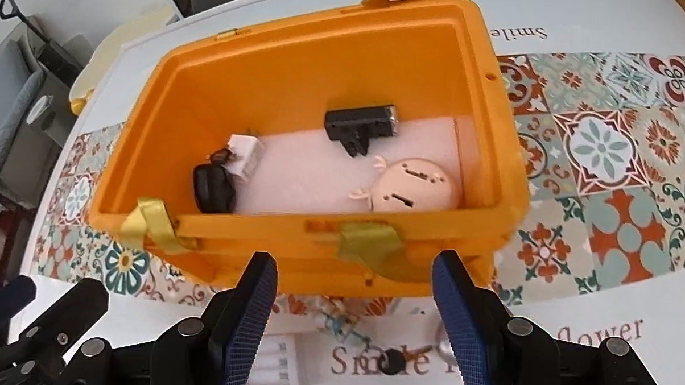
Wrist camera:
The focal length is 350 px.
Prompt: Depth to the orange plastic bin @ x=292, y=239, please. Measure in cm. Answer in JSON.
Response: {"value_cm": 16.7}

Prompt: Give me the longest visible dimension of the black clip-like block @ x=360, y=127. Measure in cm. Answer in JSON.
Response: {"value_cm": 6.9}

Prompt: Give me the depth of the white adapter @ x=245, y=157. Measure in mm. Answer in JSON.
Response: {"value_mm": 353}

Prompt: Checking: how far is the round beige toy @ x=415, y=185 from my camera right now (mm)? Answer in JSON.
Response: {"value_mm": 275}

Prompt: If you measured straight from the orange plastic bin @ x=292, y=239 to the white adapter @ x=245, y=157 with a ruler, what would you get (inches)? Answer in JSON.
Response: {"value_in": 8.2}

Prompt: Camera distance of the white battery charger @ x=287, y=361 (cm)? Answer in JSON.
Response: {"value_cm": 25.9}

